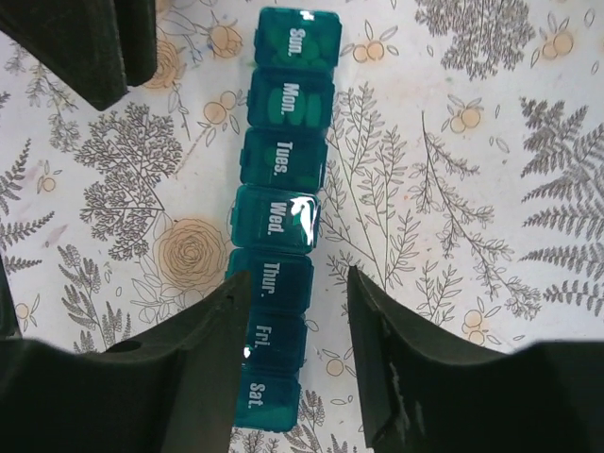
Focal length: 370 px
Is the spot at pixel column 1, row 189 nearer the camera than the spot at pixel column 229, row 302, or is it the reverse?
Answer:
the spot at pixel column 229, row 302
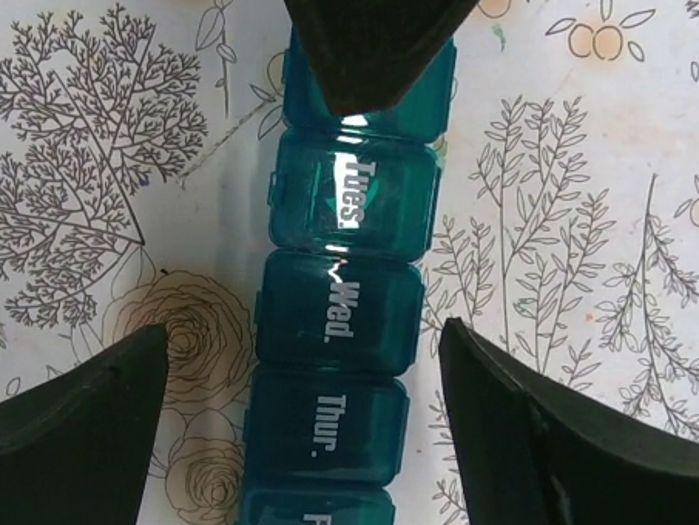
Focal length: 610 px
Is the spot at pixel column 431, row 371 nearer the camera than the spot at pixel column 349, row 199, or is it the reverse?
Answer:
the spot at pixel column 349, row 199
